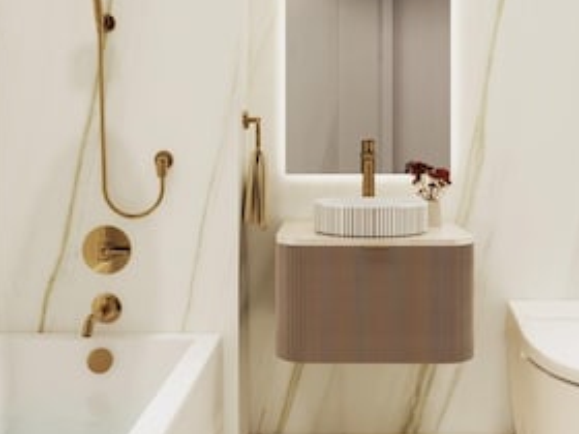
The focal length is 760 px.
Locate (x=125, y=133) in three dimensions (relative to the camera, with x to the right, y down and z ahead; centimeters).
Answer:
(-45, -23, 213)

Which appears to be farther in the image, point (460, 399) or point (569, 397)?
point (460, 399)

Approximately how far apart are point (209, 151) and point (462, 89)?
809 mm

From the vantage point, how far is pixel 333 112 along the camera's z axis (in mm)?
2362

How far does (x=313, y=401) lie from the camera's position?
242 cm

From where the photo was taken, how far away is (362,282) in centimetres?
187

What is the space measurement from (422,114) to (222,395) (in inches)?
40.2

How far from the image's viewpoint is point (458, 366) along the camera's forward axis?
237 cm

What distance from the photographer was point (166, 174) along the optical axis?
2102mm

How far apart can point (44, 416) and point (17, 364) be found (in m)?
0.16

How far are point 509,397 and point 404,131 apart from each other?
89 centimetres

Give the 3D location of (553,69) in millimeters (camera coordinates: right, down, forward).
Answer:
(812, -455, 2283)

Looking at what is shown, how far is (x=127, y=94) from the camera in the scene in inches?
83.2

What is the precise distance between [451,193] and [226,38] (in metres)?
0.84

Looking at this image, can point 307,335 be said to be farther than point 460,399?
No

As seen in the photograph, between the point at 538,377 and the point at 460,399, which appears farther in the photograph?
the point at 460,399

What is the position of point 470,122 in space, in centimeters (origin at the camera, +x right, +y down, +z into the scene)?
(56, -29, 232)

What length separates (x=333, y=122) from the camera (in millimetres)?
2367

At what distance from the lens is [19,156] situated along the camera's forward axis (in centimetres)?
216

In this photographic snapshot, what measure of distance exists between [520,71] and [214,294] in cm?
114

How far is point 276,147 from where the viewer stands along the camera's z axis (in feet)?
7.78
